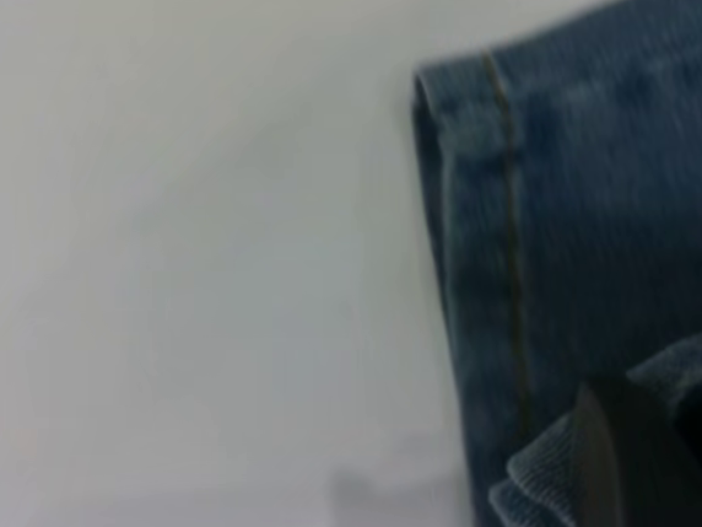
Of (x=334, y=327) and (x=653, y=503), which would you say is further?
(x=334, y=327)

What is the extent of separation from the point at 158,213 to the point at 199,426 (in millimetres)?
50

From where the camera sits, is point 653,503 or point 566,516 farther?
point 566,516

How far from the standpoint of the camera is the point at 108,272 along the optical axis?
0.175 m

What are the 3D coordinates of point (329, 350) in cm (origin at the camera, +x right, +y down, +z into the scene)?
(-0.4, 1.8, 15.5)

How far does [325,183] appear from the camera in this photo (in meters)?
0.164

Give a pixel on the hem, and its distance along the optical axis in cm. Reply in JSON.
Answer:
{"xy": [464, 87], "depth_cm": 15.9}

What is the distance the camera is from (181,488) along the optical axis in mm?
158

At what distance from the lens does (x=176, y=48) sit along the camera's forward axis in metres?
0.184

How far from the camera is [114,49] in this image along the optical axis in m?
0.189

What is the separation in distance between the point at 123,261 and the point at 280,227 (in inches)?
1.52

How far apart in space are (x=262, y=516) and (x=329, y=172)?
0.073 meters

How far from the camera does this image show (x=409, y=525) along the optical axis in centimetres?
14.4

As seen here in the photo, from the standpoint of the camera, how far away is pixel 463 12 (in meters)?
0.165

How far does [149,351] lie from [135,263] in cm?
2.1

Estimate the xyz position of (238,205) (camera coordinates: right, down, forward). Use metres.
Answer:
(-0.025, -0.013, 0.169)

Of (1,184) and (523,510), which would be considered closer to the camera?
(523,510)

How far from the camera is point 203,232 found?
0.557ft
